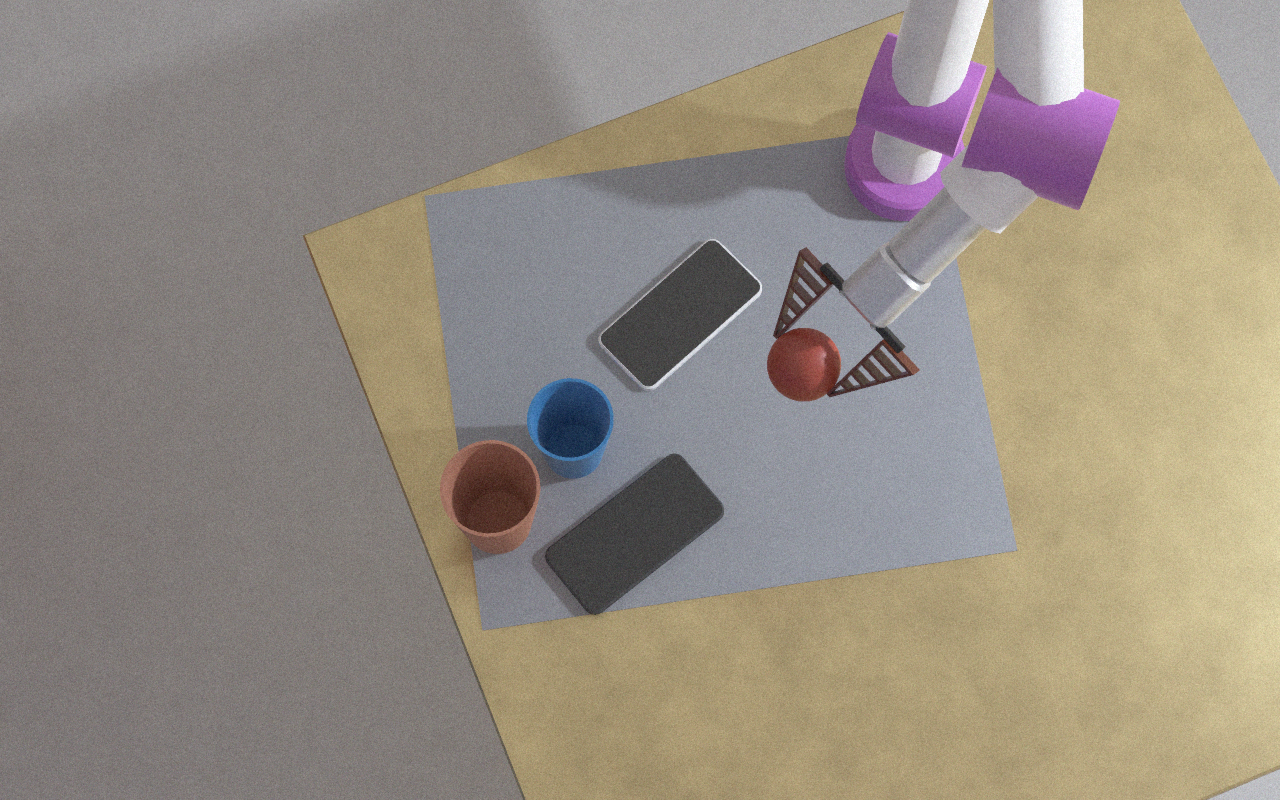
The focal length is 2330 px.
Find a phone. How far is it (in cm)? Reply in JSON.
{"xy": [634, 534], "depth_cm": 204.5}
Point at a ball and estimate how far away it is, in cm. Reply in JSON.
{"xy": [804, 364], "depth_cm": 175.9}
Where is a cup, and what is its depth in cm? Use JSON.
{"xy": [491, 494], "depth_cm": 206.2}
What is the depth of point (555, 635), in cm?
202.7
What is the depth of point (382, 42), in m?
3.037
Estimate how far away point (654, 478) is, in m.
2.061
